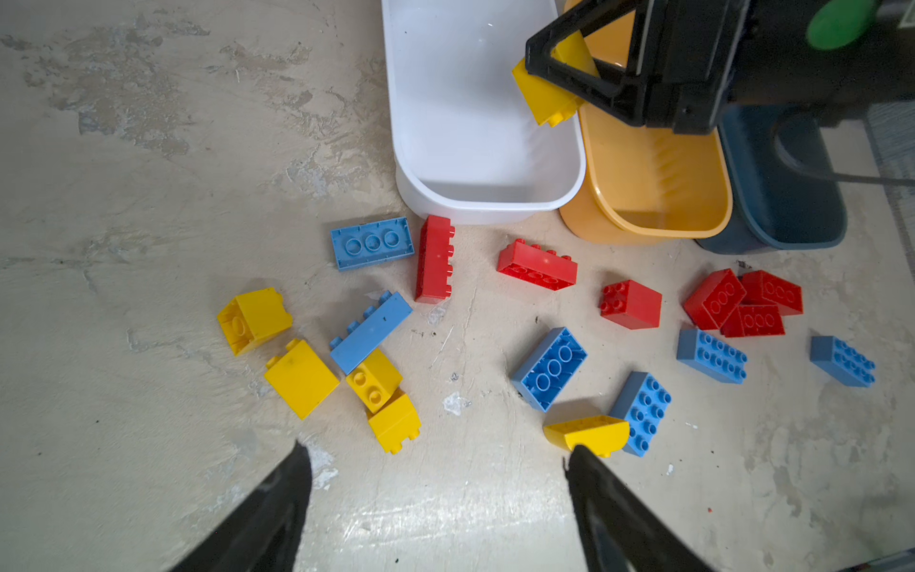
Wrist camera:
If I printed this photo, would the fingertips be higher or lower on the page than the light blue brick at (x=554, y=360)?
Lower
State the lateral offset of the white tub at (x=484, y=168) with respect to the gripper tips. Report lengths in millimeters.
Right by 40 millimeters
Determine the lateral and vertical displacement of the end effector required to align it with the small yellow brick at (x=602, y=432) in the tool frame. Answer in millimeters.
Right by 131 millimeters, down by 137 millimeters
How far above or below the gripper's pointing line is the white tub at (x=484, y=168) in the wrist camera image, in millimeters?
Up by 37 millimeters
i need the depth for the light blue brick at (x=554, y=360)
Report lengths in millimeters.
273 millimeters
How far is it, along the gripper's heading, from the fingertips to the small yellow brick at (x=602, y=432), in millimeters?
119 millimeters
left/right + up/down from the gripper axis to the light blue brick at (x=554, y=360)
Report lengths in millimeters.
Right by 95 millimeters, down by 94 millimeters
